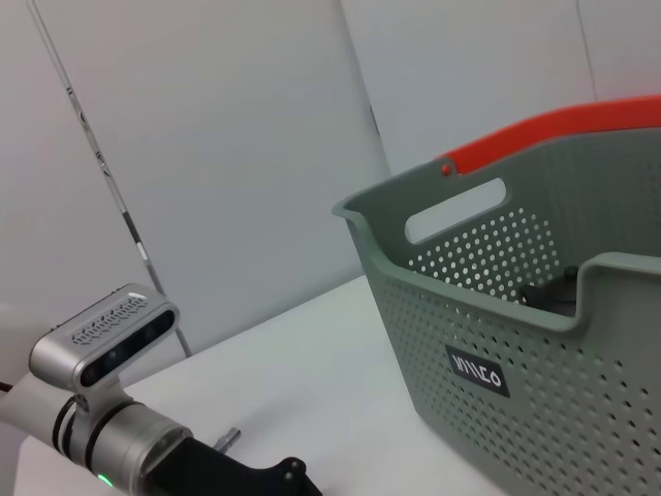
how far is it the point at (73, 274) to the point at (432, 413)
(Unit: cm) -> roughly 53.2 cm
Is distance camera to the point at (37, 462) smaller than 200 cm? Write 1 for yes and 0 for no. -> 1
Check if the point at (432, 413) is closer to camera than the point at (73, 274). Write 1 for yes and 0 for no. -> 1
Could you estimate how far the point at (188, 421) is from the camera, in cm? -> roughly 67.9 cm
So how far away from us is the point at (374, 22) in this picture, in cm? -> roughly 81.5 cm
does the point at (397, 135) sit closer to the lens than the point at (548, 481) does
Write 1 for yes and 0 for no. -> 0
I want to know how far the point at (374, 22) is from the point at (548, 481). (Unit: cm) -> roughly 63.0 cm
